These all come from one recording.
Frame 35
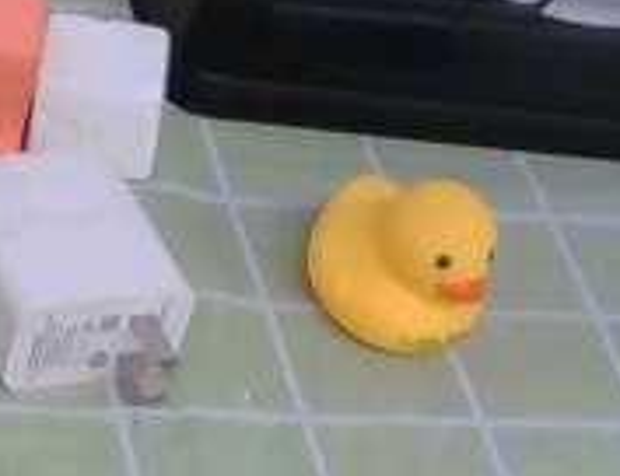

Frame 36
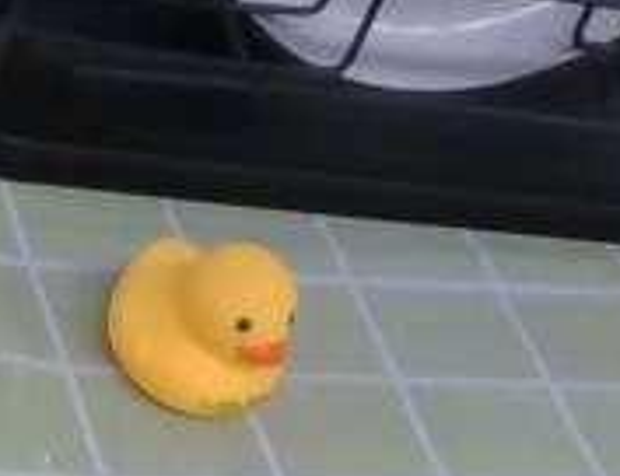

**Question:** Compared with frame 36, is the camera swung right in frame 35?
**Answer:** no

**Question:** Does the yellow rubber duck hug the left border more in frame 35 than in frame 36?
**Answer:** no

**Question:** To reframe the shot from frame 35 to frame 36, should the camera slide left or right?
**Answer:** right

